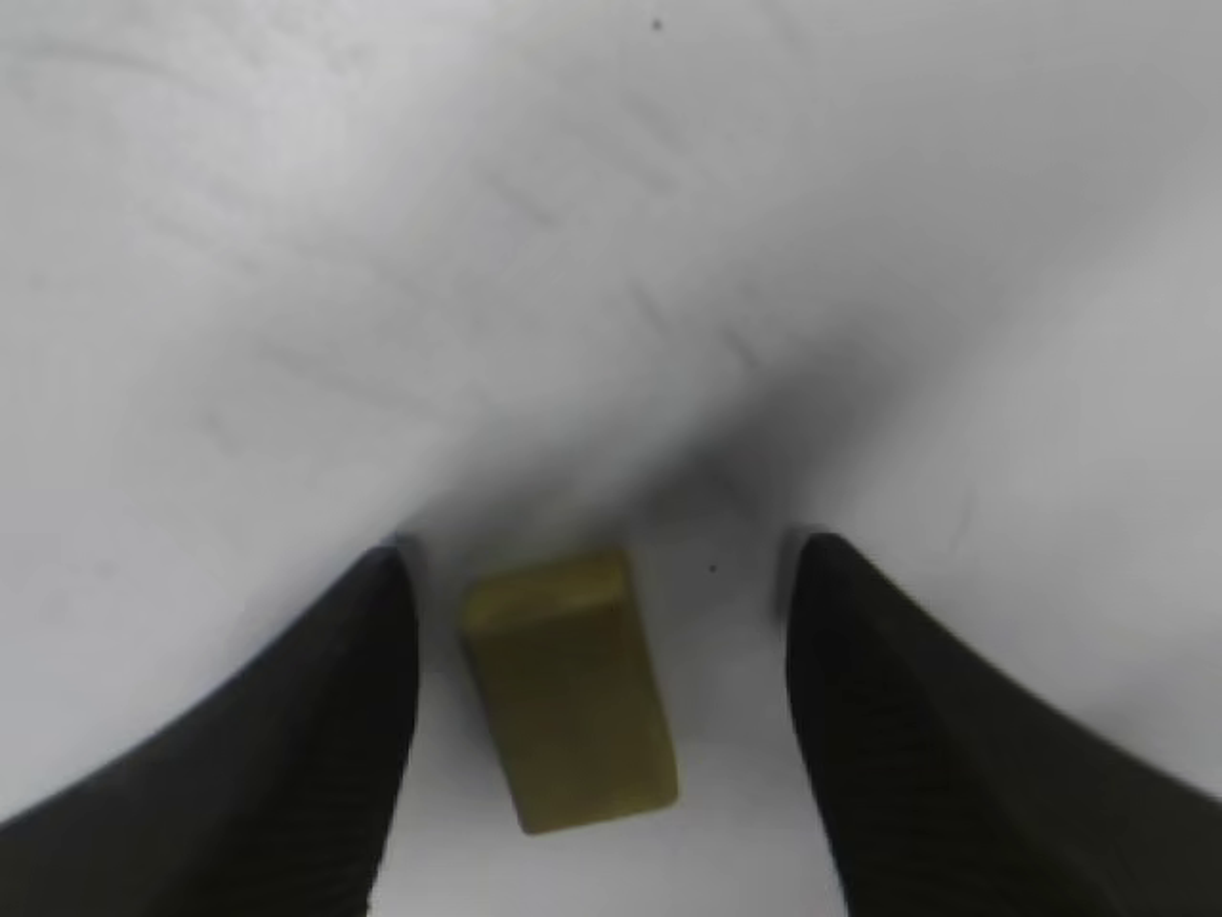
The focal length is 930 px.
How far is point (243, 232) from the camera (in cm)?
10.6
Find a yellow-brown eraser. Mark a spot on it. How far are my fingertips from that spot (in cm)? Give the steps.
Where the fingertips would meet: pixel (607, 620), depth ≈ 12.1 cm
Yellow-brown eraser: pixel (569, 686), depth ≈ 11.6 cm
Ahead = object depth − fingertip depth = 11.6 − 12.1 = -0.5 cm
Right of the fingertips ≈ -0.5 cm
Down from the fingertips ≈ 0.7 cm
Straight-line distance = √(ahead² + right² + down²) = √((-0.5)² + (-0.5)² + 0.7²) = 1.0 cm
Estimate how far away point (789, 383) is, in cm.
11.4
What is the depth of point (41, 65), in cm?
10.0
